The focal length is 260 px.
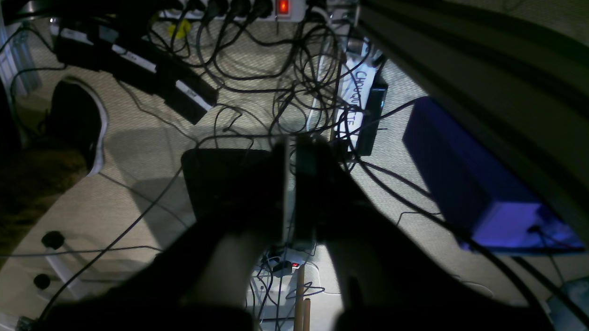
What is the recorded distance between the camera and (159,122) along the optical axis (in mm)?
735

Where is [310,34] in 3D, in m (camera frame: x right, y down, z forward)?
(0.037, -0.307, 0.598)

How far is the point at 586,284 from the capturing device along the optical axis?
1048 millimetres

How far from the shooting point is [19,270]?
3.772 ft

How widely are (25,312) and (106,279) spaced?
0.616 meters

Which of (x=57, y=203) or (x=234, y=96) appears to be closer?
(x=234, y=96)

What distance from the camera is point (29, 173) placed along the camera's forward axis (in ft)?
1.819

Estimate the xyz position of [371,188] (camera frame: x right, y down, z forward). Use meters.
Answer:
(0.270, 0.082, 0.889)

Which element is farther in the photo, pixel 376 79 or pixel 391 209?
pixel 391 209

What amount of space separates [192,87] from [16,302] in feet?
5.197

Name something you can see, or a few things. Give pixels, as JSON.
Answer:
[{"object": "power strip", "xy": [298, 9]}, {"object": "blue box", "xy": [471, 184]}]

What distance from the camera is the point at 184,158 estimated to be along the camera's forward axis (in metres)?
0.801

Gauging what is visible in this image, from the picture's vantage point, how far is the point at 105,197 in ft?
2.986

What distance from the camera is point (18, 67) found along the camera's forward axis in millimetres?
652

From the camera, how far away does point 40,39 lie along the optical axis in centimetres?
61.8

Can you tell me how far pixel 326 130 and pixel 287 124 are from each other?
0.114m

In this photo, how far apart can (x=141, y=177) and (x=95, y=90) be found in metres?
0.295
